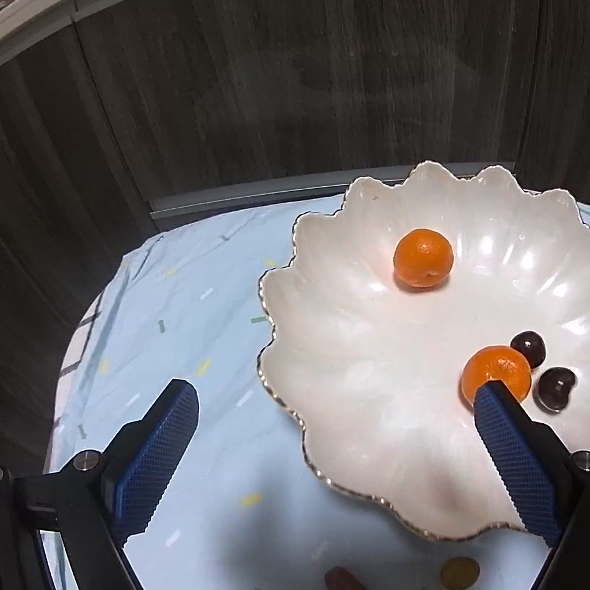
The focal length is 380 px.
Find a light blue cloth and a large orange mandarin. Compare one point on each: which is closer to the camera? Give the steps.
Light blue cloth: at (243, 537), depth ≈ 19.0 cm
Large orange mandarin: at (423, 256), depth ≈ 27.6 cm
Compare the depths: 19.0 < 27.6
Answer: light blue cloth
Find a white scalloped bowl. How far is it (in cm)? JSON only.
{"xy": [365, 358], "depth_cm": 26.9}
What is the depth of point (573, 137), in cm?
48.0
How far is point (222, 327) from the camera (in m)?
0.301
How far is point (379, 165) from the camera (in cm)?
52.7
